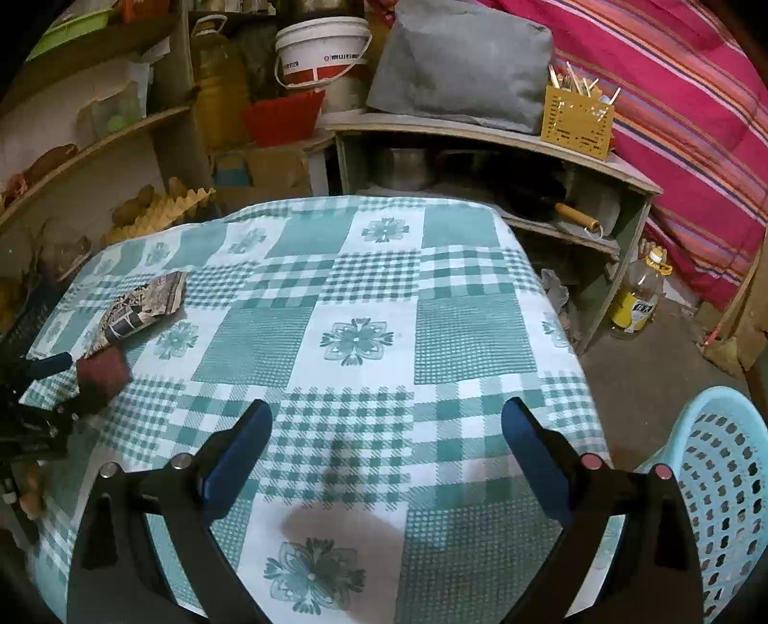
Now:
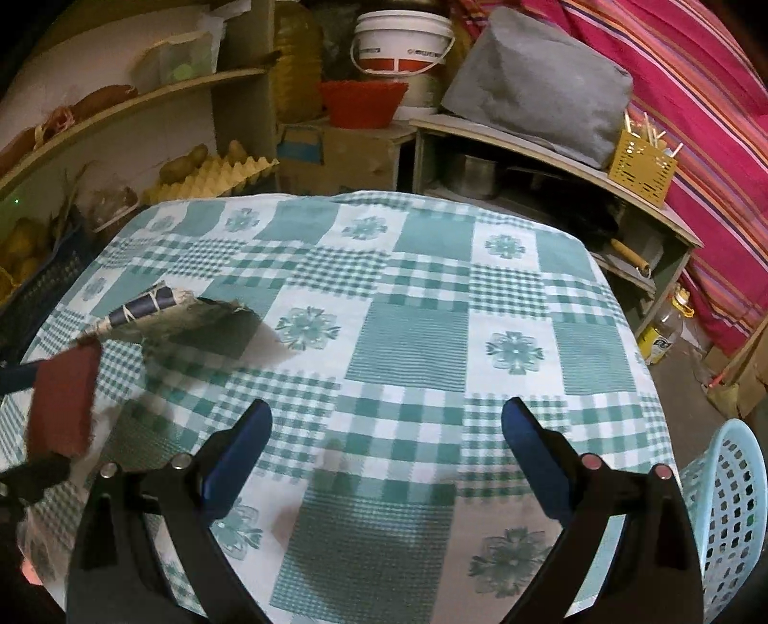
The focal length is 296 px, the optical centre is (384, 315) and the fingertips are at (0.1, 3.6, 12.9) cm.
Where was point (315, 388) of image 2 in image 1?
[168, 390]
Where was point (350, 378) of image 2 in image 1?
[194, 380]
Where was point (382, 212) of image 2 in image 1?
[264, 223]
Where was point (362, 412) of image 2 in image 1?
[195, 408]
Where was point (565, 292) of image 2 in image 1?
[446, 265]
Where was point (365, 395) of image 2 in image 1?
[201, 393]
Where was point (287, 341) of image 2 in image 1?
[159, 353]
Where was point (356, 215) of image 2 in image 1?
[242, 230]
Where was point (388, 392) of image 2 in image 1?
[219, 390]
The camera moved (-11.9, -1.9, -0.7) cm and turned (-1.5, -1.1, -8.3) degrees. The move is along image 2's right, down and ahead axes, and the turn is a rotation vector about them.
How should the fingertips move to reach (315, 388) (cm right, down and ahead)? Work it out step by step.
Match in image 1: (168, 390)
Lens distortion: too large to triangulate
Depth ≈ 18.4 cm
Right of the camera ≈ -4.5 cm
Down from the camera ≈ 4.8 cm
Offset = (right, down, depth) - fingertips = (-4.5, 4.8, 18.4) - (0.1, 3.6, 12.9) = (-4.6, 1.2, 5.5) cm
Between the fingers? no
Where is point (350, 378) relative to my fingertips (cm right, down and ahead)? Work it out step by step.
Match in image 1: (194, 380)
Lens distortion: too large to triangulate
Depth ≈ 19.2 cm
Right of the camera = (x - centre x) · depth / focal length = (350 - 384) · 19.2 / 296 = -2.2 cm
Down from the camera = (y - centre y) · depth / focal length = (378 - 315) · 19.2 / 296 = 4.1 cm
Offset = (right, down, depth) - fingertips = (-2.2, 4.1, 19.2) - (0.1, 3.6, 12.9) = (-2.3, 0.5, 6.3) cm
Between the fingers? no
